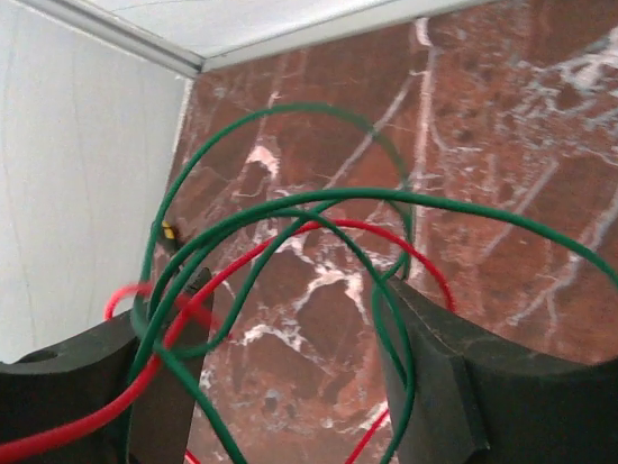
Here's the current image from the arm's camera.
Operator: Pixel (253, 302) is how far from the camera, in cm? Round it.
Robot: 44 cm
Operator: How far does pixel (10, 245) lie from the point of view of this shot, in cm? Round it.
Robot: 58 cm
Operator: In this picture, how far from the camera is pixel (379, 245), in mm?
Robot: 334 mm
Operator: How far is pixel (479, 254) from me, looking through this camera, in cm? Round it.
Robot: 28 cm
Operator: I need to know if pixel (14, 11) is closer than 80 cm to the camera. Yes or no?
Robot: Yes
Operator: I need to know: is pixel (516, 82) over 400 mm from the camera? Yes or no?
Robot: No
